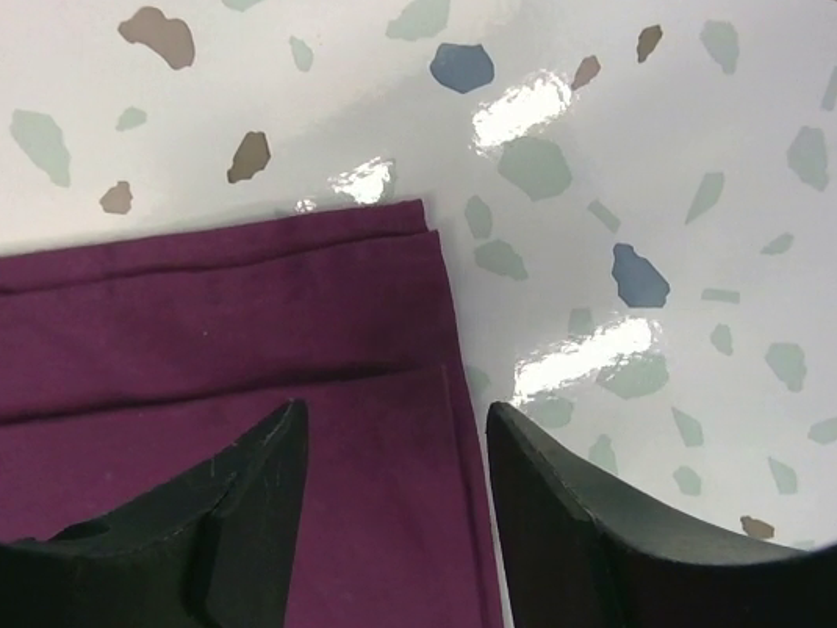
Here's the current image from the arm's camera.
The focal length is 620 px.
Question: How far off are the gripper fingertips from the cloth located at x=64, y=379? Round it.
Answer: 0.10 meters

